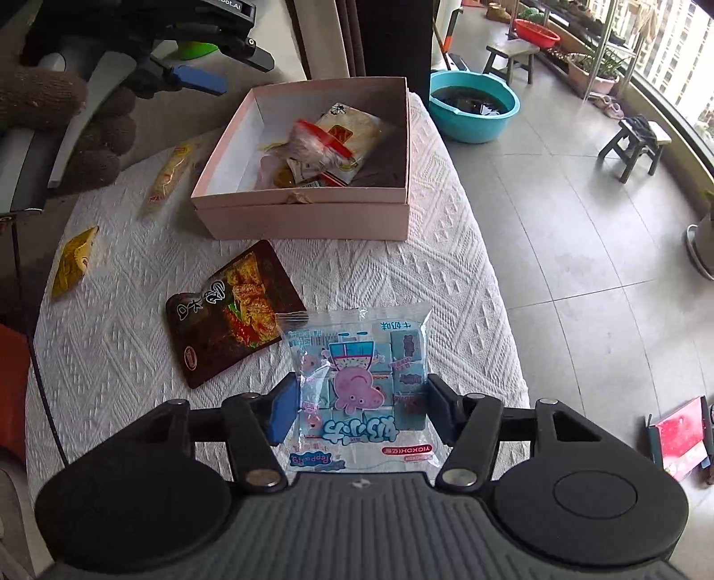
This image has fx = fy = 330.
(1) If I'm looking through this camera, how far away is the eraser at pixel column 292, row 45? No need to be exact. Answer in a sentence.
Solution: This image doesn't seem to have an eraser in it.
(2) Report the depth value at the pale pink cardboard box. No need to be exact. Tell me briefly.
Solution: Maybe 29 centimetres.
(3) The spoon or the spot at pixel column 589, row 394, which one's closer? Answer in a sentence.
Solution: I can't spot any spoon.
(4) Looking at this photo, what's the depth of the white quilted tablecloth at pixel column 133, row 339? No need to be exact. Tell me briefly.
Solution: Depth: 29 centimetres.
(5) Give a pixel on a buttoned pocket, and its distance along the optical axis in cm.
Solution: The camera can't see the buttoned pocket from here.
